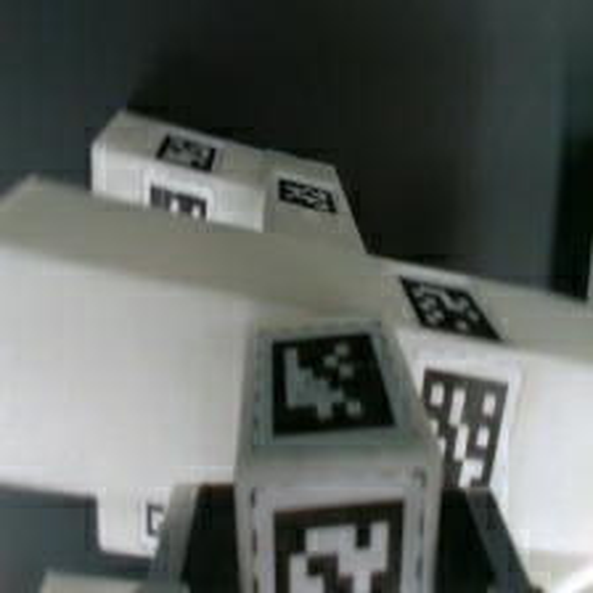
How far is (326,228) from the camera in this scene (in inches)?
5.14

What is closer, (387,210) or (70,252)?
(70,252)

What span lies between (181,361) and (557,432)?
86mm

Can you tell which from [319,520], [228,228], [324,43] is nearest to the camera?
[319,520]

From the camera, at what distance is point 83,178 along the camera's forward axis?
175mm

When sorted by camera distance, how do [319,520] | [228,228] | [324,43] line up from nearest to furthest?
[319,520]
[228,228]
[324,43]

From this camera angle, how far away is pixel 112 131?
6.08 inches

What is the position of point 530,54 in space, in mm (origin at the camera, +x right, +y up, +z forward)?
(98, 57, 178)

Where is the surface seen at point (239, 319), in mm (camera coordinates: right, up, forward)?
(-13, -3, 86)

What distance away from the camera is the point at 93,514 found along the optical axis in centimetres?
20.7

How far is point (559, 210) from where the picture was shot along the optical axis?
7.58 inches

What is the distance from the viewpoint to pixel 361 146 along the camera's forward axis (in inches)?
7.11

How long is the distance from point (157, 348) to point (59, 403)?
21mm

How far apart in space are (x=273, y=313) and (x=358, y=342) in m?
0.020

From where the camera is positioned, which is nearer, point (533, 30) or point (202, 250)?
point (202, 250)

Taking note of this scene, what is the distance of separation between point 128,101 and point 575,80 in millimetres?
190

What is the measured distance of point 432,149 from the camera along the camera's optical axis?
0.183 m

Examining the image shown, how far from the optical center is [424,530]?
0.204 ft

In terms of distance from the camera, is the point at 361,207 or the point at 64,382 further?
the point at 361,207

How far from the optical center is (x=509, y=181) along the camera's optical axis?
0.618 feet

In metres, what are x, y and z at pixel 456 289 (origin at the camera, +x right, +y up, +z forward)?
(0.042, 0.000, 0.113)
